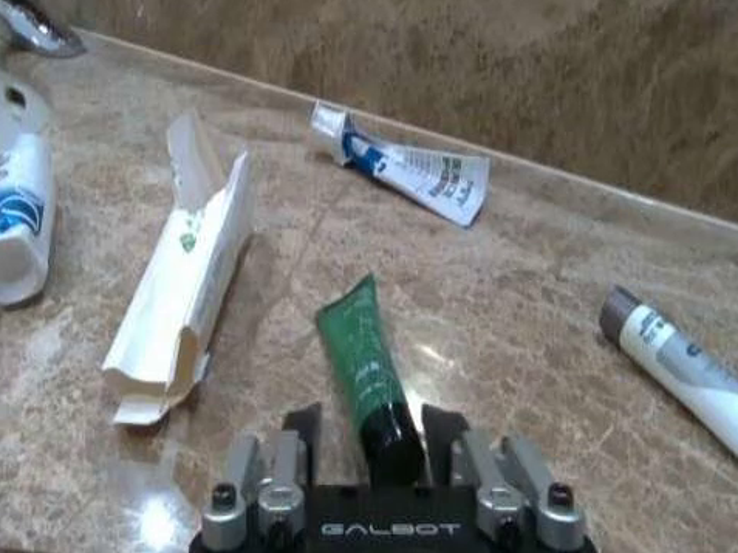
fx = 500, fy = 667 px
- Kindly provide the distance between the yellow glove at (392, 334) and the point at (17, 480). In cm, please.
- I don't see any yellow glove in this image.
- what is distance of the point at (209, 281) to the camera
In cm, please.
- The z-distance from the camera to the point at (209, 281) is 24.2 cm.
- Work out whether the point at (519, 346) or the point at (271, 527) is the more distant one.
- Checking the point at (519, 346) against the point at (271, 527), the farther from the camera turns out to be the point at (519, 346).
